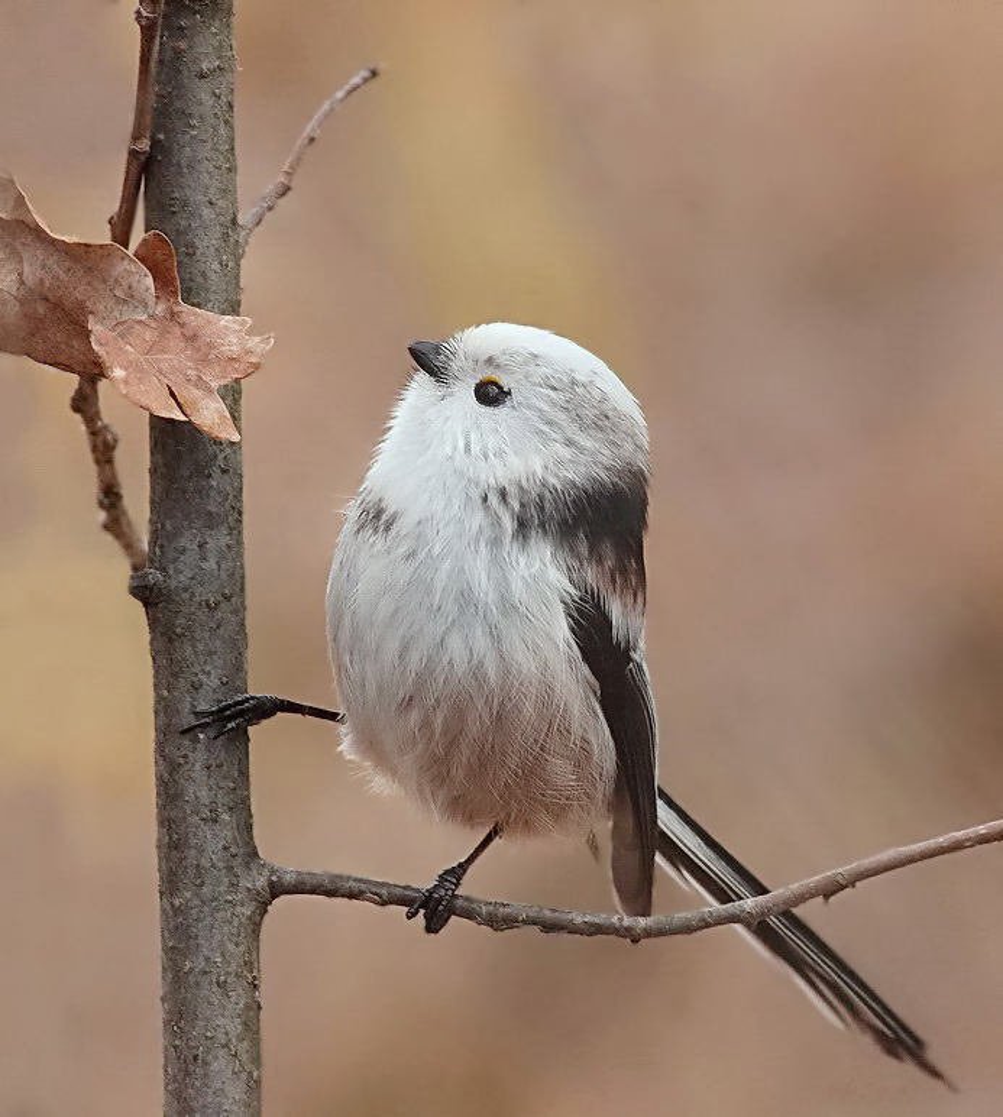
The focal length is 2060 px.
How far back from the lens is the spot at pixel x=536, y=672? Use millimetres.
Approx. 267 millimetres.

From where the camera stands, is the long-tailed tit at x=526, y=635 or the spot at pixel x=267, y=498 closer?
The long-tailed tit at x=526, y=635.

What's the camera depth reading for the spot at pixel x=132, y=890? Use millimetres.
Approx. 347 millimetres.

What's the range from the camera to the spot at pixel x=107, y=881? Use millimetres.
Approx. 344 millimetres.

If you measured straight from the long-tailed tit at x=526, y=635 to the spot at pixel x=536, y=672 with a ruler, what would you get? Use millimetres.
Approx. 6 millimetres.

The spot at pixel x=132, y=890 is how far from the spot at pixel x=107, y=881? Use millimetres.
Approx. 5 millimetres.

